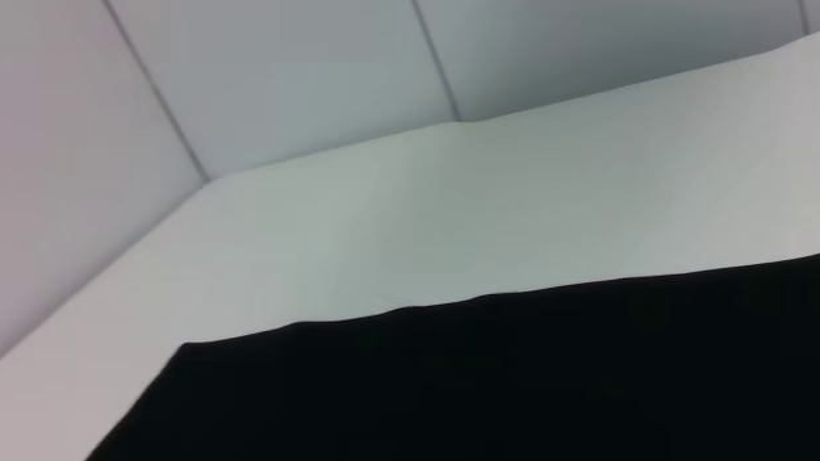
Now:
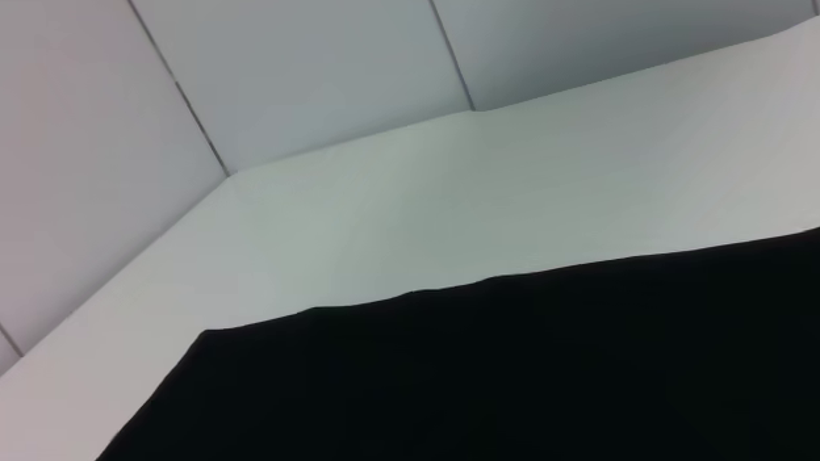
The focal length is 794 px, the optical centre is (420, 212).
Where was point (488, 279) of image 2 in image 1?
[480, 296]
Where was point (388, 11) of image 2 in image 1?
[375, 18]
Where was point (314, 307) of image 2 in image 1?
[299, 322]
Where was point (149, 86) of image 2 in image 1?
[127, 88]
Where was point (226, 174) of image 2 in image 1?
[205, 180]
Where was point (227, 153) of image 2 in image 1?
[207, 158]
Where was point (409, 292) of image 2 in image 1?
[398, 308]
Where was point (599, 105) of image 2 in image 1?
[589, 119]
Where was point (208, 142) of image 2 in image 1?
[186, 147]
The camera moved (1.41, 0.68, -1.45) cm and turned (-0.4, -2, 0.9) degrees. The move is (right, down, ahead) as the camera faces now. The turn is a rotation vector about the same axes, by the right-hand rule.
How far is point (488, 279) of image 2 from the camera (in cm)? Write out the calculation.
In image 1: (480, 296)
Lens distortion: small
With the camera's turn undone = (480, 296) rotated by (0.4, 2, -0.9) degrees = (509, 289)
Disparity in x = 509 - 488 = 21 px
Pixels from centre = 509 - 420 = 89 px
Depth = (focal length · move right - pixels from centre · move ahead) / disparity = (794 · 1.41 - 89 · (-1.45)) / 21 = (1119.54 - (-129.05)) / 21 = 1248.59 / 21 = 59.5 cm
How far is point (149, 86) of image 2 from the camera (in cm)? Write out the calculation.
In image 1: (127, 88)
Lens distortion: small
With the camera's turn undone = (127, 88) rotated by (0.4, 2, -0.9) degrees = (156, 88)
Disparity in x = 156 - 149 = 7 px, too small to triangulate
Depth ≈ 107.3 cm
